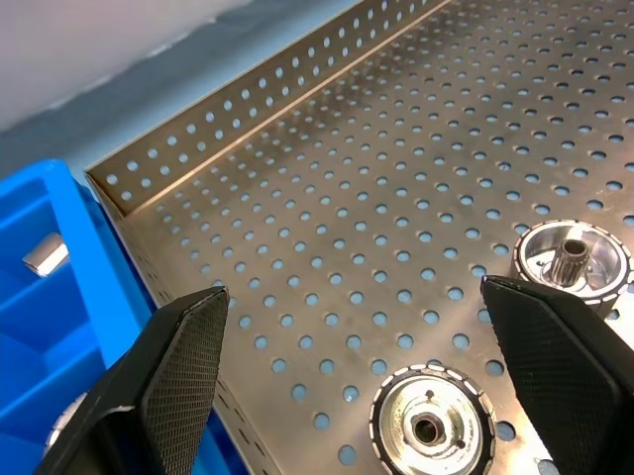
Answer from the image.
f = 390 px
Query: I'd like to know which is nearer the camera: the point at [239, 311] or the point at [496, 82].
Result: The point at [239, 311].
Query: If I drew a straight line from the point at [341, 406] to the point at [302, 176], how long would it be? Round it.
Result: 17 cm.
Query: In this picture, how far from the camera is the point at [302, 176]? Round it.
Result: 30 cm.
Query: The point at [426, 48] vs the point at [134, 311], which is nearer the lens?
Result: The point at [134, 311].
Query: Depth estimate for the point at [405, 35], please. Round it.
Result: 39 cm.
